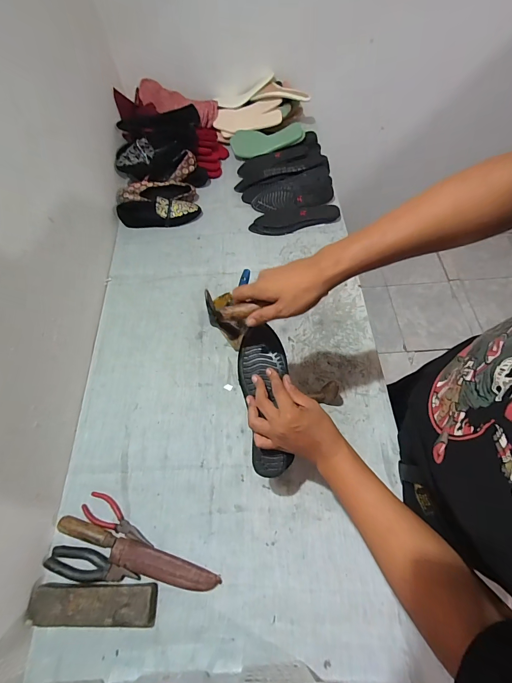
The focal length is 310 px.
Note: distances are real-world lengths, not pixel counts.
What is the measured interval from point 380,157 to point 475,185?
1471 millimetres

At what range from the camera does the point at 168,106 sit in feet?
3.503

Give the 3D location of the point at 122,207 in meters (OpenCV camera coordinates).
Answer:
(-0.412, -0.418, 0.959)

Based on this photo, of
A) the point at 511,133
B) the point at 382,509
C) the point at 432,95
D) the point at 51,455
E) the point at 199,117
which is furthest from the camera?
the point at 511,133

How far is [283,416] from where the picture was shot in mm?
460

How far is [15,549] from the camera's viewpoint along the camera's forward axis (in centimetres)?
55.6

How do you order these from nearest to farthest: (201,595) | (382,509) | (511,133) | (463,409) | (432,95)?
(463,409) → (382,509) → (201,595) → (432,95) → (511,133)

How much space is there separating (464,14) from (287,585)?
66.22 inches

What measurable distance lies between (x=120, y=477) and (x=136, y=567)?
0.161 meters

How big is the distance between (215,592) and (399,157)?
1849mm

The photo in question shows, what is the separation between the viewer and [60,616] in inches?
20.67

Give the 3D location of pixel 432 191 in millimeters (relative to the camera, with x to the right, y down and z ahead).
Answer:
(211, -180, 364)

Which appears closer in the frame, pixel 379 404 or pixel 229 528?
pixel 229 528

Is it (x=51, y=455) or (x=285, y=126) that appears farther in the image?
(x=285, y=126)

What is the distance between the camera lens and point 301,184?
95.7 centimetres

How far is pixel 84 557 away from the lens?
57.9 cm

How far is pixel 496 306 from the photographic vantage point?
1.623m

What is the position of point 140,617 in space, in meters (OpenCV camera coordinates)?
(-0.188, 0.449, 0.521)

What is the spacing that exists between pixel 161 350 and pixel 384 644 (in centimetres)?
68.6

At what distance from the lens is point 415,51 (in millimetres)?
1140

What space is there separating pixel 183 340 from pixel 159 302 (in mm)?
138

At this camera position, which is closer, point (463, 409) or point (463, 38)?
point (463, 409)

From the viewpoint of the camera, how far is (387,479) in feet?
1.995
